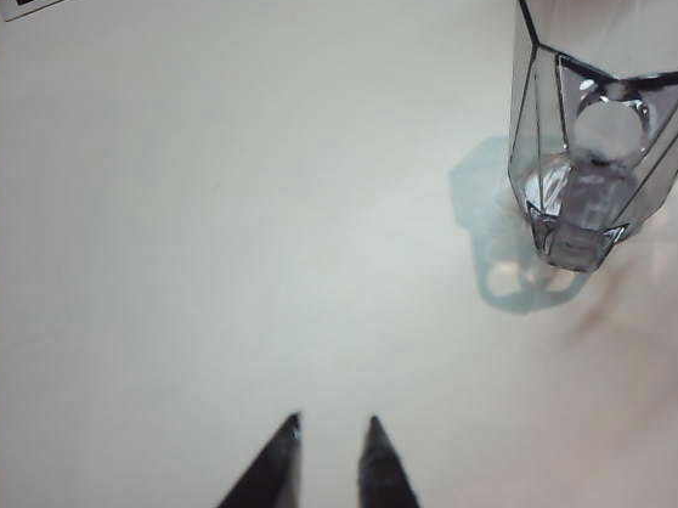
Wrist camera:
How far is the pitcher at <619, 107> laterally from where the fingertips are? Measure in centimeters. Leave out the unit. Count right as positive.
8.0

If the hand keeps moving straight where it points, how far until the fingertips are level with the pitcher at <619, 107>? Measure in centimeters. Leave out the unit.
10.3

